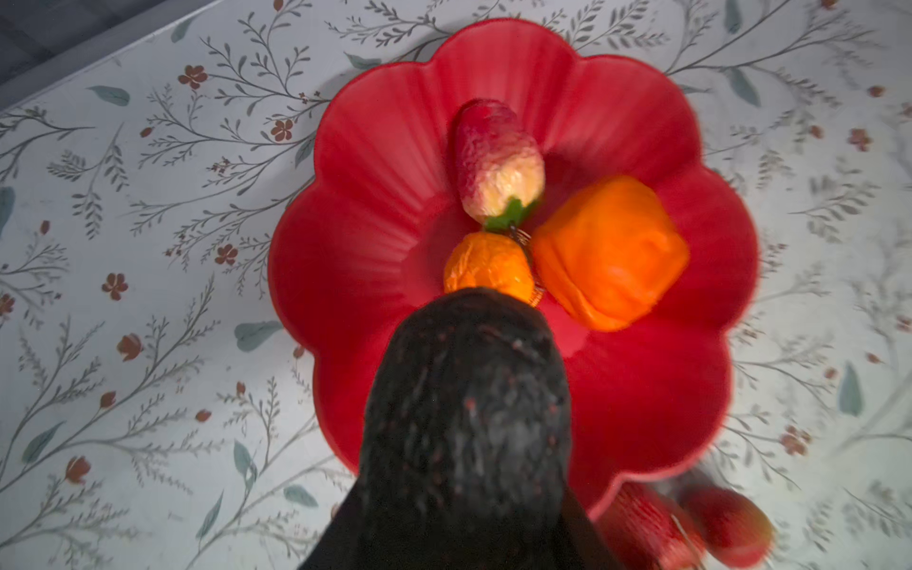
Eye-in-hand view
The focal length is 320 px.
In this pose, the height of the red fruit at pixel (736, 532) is 1.4 inches.
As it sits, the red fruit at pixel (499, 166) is 2.0 inches tall.
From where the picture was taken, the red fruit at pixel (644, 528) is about 5.9 inches away.
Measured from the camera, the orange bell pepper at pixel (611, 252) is 5.9 inches away.
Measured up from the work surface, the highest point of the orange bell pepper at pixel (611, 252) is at 2.7 inches.
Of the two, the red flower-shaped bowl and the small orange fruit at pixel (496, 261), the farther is the red flower-shaped bowl.
